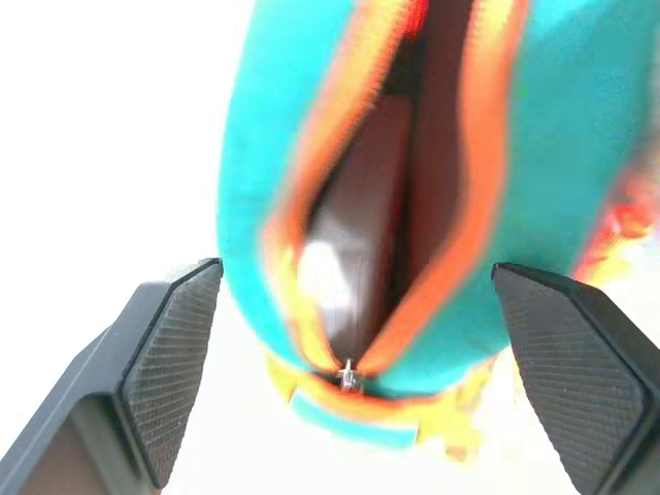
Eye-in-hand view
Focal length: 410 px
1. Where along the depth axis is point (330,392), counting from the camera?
0.131 meters.
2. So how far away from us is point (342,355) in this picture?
0.117 meters.
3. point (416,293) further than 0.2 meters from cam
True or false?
False.
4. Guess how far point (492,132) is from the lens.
0.086 meters.
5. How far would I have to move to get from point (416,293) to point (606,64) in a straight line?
0.065 meters.
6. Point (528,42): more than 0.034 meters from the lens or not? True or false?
True.
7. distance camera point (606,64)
0.082 meters.
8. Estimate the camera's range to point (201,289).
0.086 meters.
